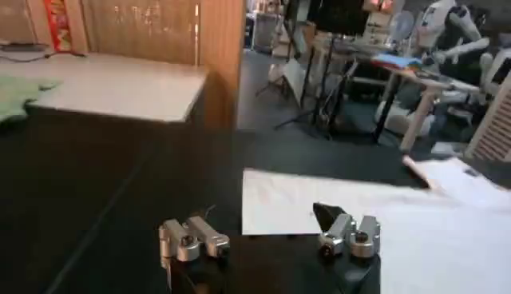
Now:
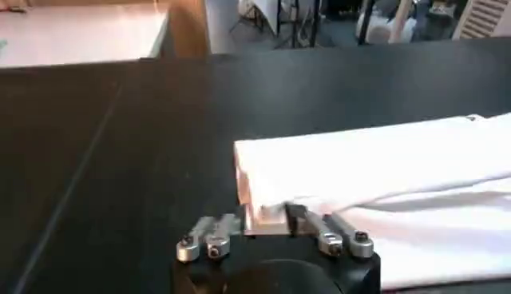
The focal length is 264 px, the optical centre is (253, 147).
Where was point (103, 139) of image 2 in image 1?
[122, 201]
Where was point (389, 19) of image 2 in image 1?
[409, 111]
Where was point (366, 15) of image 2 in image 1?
[387, 103]
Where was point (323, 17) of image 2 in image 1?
[346, 96]
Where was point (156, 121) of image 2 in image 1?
[175, 191]
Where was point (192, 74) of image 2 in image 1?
[217, 148]
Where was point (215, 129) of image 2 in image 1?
[228, 213]
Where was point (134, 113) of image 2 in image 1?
[156, 178]
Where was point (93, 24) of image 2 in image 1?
[139, 78]
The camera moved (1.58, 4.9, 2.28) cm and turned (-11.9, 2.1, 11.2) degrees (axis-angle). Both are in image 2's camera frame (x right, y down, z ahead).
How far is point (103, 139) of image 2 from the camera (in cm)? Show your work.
In image 1: (122, 201)
Lens distortion: small
Corrected for the turn = (122, 201) rotated by (11.9, -2.1, -11.2) degrees = (122, 171)
Disparity in y = 171 - 139 = 32 px
Pixels from centre = 171 - 147 = 24 px
Depth = (focal length * move down - pixels from centre * move ahead) / disparity = (264 * 4.9 - 24 * 2.28) / 32 = (1293.6 - 54.72) / 32 = 1238.88 / 32 = 38.7 cm
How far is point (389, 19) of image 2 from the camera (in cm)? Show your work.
In image 1: (409, 111)
Lens distortion: small
Corrected for the turn = (409, 111) rotated by (11.9, -2.1, -11.2) degrees = (390, 24)
Disparity in y = 24 - 19 = 5 px, too small to triangulate
Estimated depth ~ 272.6 cm
